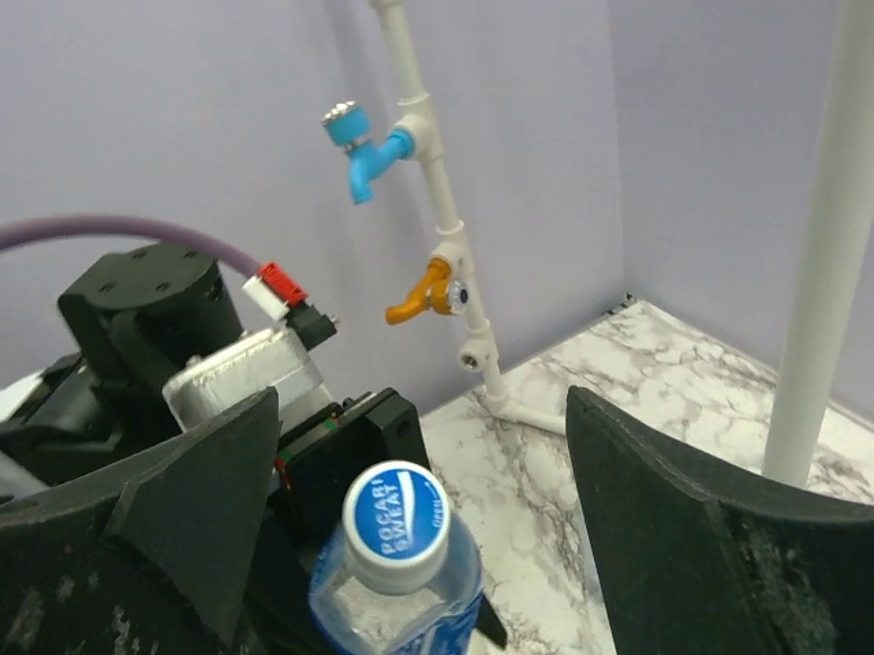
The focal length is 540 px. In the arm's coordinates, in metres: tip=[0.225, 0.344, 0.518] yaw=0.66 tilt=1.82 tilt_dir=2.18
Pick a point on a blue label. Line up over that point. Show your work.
Blue label: at (399, 508)
Going straight down, the gripper lands at: (466, 545)
Offset right in the picture ≈ -0.011 m
Offset up in the picture ≈ -0.017 m (as if seen from straight overhead; perspective puts the point's pixel above the landing spot)
Picture right, in the arm's axes = (cos(yaw), sin(yaw)) = (cos(0.66), sin(0.66)) = (0.790, 0.613)
Picture up, in the arm's axes = (-sin(yaw), cos(yaw)) = (-0.613, 0.790)
Move = offset right × picture right + offset up × picture up = -0.011 × (0.790, 0.613) + (-0.017) × (-0.613, 0.790) = (0.002, -0.020) m
Target = tip + move = (0.225, 0.344) + (0.002, -0.020) = (0.227, 0.324) m
Distance to move = √(0.002² + (-0.020)²) = 0.02010 m
Lined up before the move (within 0.02 m)? 0.02010 ≥ 0.02, so no
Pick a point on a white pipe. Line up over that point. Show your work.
White pipe: at (841, 205)
Going straight down, the gripper lands at: (466, 545)
Offset right in the picture ≈ 0.175 m
Offset up in the picture ≈ 0.105 m
Picture right, in the arm's axes = (cos(yaw), sin(yaw)) = (cos(0.66), sin(0.66)) = (0.790, 0.613)
Picture up, in the arm's axes = (-sin(yaw), cos(yaw)) = (-0.613, 0.790)
Move = offset right × picture right + offset up × picture up = 0.175 × (0.790, 0.613) + 0.105 × (-0.613, 0.790) = (0.074, 0.190) m
Target = tip + move = (0.225, 0.344) + (0.074, 0.190) = (0.299, 0.534) m
Distance to move = √(0.074² + 0.190²) = 0.204 m
Lined up before the move (within 0.02 m)? 0.204 ≥ 0.02, so no
